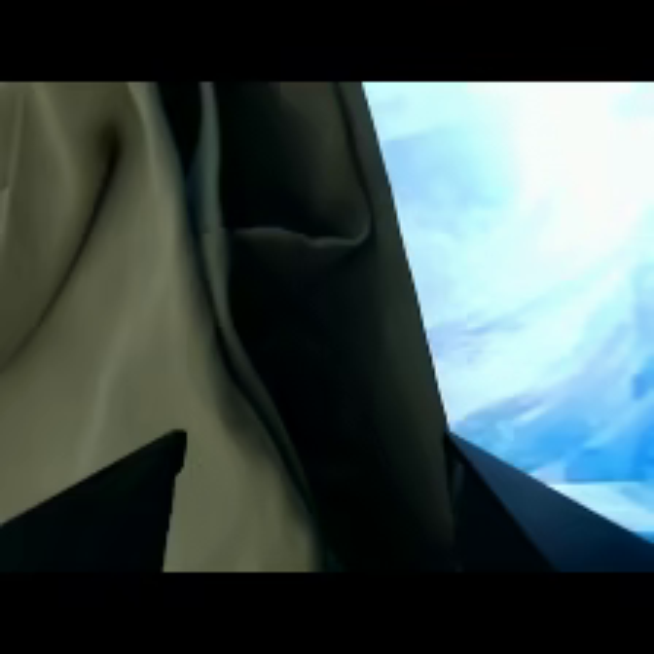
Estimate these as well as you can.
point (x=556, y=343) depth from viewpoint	18 cm
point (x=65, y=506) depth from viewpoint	12 cm
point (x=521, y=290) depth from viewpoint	18 cm
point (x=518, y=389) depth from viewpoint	19 cm
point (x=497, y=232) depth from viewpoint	18 cm
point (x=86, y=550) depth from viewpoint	11 cm
